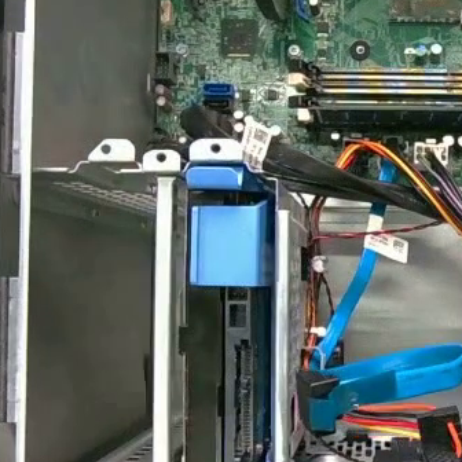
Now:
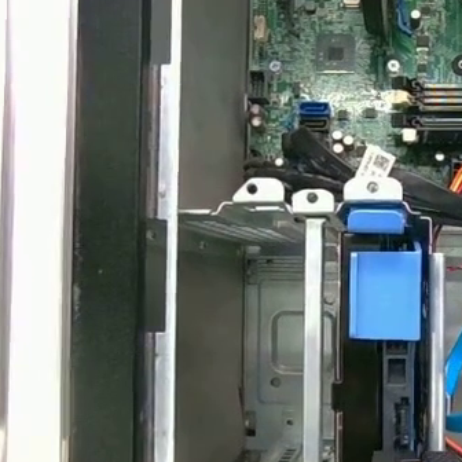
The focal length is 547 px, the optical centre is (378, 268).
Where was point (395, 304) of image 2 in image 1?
[232, 253]
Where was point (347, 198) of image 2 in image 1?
[192, 158]
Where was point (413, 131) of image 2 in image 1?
[306, 110]
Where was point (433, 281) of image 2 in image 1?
[278, 236]
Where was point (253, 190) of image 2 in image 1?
[107, 150]
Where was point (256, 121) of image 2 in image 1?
[161, 101]
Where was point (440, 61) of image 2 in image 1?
[339, 46]
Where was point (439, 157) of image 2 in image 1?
[334, 136]
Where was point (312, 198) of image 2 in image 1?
[161, 158]
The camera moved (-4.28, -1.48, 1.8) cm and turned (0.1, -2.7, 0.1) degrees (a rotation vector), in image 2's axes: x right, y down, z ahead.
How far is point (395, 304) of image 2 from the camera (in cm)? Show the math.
Match in image 1: (232, 253)
Lens distortion: small
Corrected for the turn = (232, 253) rotated by (-0.1, 2.7, -0.1) degrees = (259, 254)
Disparity in x = 259 − 395 = -136 px
Pixels from centre = 259 − 378 = -119 px
Depth = (focal length × move right − pixels from centre × move ahead) / disparity = (547 × (-4.28) − (-119) × 1.8) / (-136) = (-2341.16 − (-214.2)) / (-136) = -2126.96 / (-136) = 15.6 cm
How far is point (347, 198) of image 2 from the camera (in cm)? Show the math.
Match in image 1: (192, 158)
Lens distortion: small
Corrected for the turn = (192, 158) rotated by (-0.1, 2.7, -0.1) degrees = (220, 161)
Disparity in x = 220 − 347 = -127 px
Pixels from centre = 220 − 378 = -158 px
Depth = (focal length × move right − pixels from centre × move ahead) / disparity = (547 × (-4.28) − (-158) × 1.8) / (-127) = (-2341.16 − (-284.4)) / (-127) = -2056.76 / (-127) = 16.2 cm
